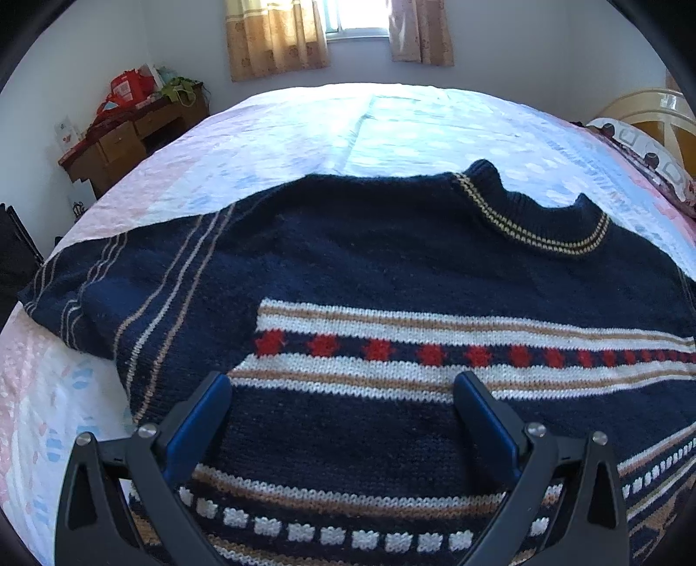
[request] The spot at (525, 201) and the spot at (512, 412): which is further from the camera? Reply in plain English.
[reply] Seen from the camera, of the spot at (525, 201) and the spot at (512, 412) the further one is the spot at (525, 201).
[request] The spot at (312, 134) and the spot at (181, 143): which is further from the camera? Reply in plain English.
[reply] Seen from the camera, of the spot at (312, 134) and the spot at (181, 143) the further one is the spot at (181, 143).
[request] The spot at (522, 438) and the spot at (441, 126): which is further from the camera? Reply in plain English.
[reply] Seen from the camera, of the spot at (522, 438) and the spot at (441, 126) the further one is the spot at (441, 126).
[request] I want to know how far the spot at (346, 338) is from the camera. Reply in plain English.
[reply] The spot at (346, 338) sits 4.9 inches from the camera.
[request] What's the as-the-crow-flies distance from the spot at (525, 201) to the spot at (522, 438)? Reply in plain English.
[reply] The actual distance between the spot at (525, 201) and the spot at (522, 438) is close to 6.9 inches.
